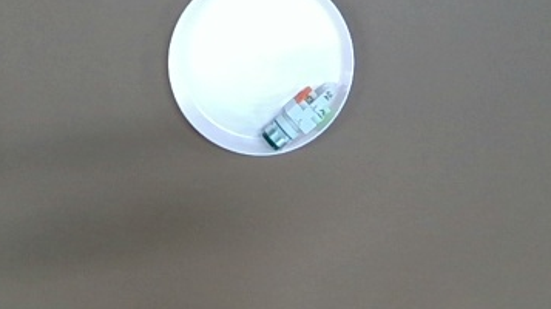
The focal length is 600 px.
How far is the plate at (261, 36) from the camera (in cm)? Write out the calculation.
True size ≈ 18.3 cm
Edges: (169, 62), (352, 62)
Size in the image = 352 - 169 = 183 px
Depth = focal length * true size / size in the image = 600 * 18.3 / 183 = 60.0 cm
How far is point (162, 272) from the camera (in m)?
0.648
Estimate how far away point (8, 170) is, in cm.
62.8
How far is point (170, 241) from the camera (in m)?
0.642
